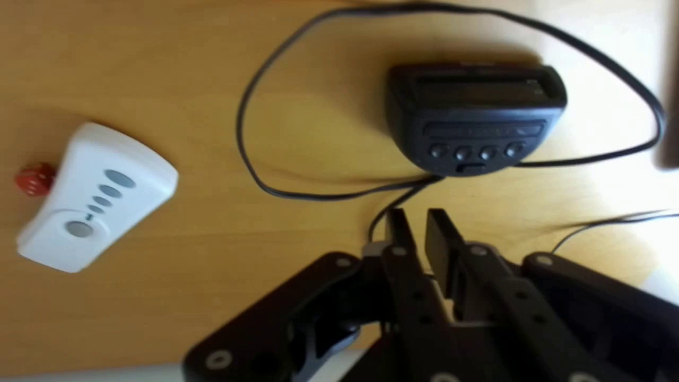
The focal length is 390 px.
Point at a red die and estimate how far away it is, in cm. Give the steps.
Pixel: (35, 179)
Edges: (27, 194), (41, 162)
Apparent span = √((41 − 27)² + (194 − 162)²) = 35 px
Real span ≈ 2.3 cm
Distance from the camera = focal length × real span / apparent span = 390 × 2.3 / 35 = 25.6 cm
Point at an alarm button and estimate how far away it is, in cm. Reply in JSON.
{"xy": [488, 152], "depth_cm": 22.3}
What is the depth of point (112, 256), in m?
0.314
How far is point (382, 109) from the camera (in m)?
0.243
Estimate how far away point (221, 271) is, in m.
0.340
